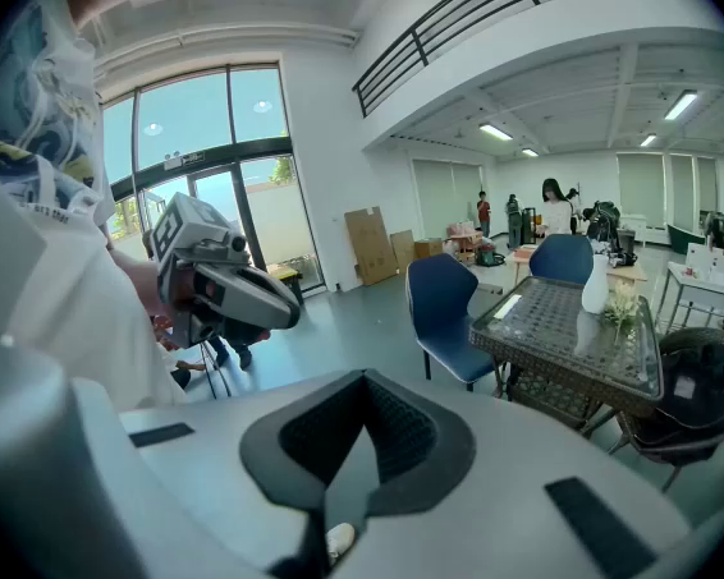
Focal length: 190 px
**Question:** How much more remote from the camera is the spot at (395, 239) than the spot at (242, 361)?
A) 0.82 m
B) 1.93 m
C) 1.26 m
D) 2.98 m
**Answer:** B) 1.93 m

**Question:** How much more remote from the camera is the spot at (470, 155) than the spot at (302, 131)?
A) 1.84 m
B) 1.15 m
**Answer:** A) 1.84 m

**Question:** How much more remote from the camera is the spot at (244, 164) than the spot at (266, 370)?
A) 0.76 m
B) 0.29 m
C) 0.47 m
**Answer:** A) 0.76 m

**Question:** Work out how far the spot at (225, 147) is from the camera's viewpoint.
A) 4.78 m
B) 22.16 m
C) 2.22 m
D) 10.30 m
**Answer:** C) 2.22 m

